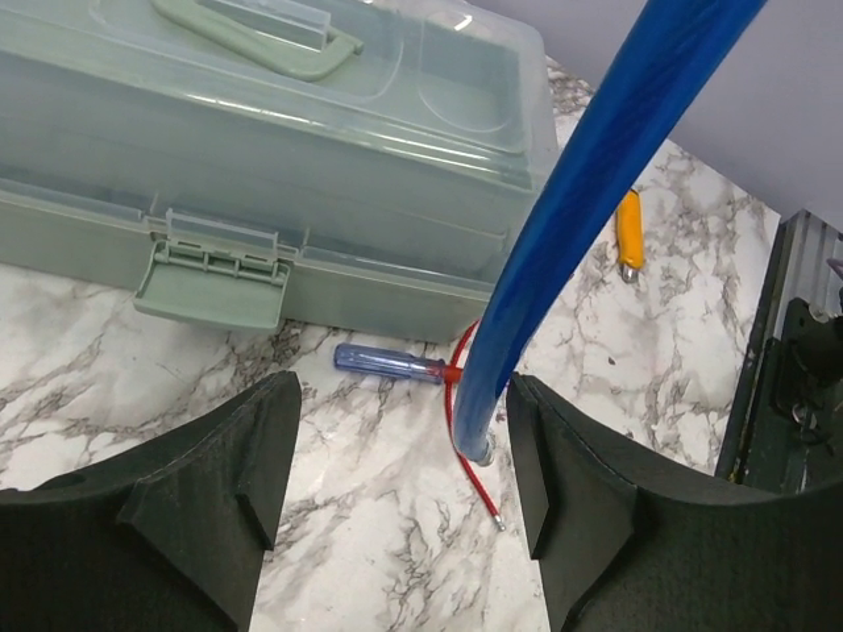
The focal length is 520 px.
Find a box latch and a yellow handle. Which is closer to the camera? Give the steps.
Box latch: pixel (194, 283), depth ≈ 34.1 cm
Yellow handle: pixel (630, 227), depth ≈ 63.2 cm
Depths: 34.1 < 63.2
Closer to the camera: box latch
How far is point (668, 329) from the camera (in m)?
0.588
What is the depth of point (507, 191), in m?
0.314
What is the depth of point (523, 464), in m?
0.130
